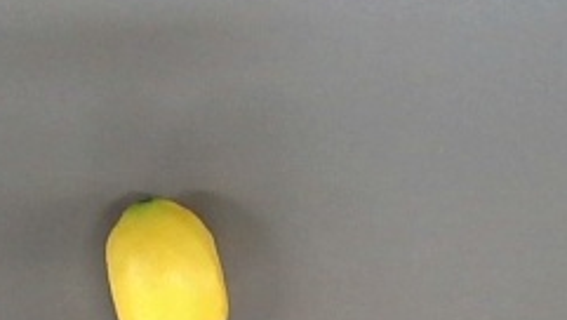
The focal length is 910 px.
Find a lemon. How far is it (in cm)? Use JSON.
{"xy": [168, 288], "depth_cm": 46.7}
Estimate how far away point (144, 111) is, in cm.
50.4
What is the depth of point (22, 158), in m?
0.511
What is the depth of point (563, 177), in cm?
50.9
